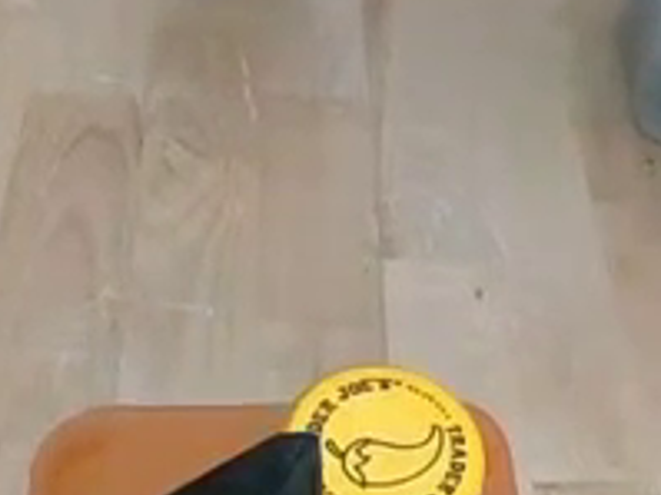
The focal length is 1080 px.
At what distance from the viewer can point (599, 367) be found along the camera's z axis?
15.77 inches

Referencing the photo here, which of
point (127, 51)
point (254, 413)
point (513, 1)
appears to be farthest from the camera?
point (513, 1)

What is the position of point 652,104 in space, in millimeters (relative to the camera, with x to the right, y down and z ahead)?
(145, -65, 472)

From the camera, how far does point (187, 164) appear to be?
450 millimetres

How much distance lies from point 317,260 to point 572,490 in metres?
0.132

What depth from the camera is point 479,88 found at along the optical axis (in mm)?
497

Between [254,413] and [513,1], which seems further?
[513,1]

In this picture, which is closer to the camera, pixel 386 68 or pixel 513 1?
pixel 386 68

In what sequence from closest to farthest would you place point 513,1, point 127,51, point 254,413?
point 254,413, point 127,51, point 513,1

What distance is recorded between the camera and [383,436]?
9.84 inches

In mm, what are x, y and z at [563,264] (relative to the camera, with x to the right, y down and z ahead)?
(95, 7, 432)

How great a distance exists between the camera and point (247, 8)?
51.6cm

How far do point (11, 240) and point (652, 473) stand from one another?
0.248 meters

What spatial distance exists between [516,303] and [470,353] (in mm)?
32

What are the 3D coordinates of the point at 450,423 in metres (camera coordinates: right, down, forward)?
(0.029, 0.042, 0.254)

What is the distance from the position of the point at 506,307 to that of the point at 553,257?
35 mm

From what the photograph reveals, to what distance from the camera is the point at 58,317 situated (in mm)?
398

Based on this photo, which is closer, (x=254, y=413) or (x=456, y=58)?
(x=254, y=413)

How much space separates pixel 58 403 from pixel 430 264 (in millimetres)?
146

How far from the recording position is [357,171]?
1.496 ft

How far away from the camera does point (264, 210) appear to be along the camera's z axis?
0.438 meters

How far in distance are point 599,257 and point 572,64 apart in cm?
12.2

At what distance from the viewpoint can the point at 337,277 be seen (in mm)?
419
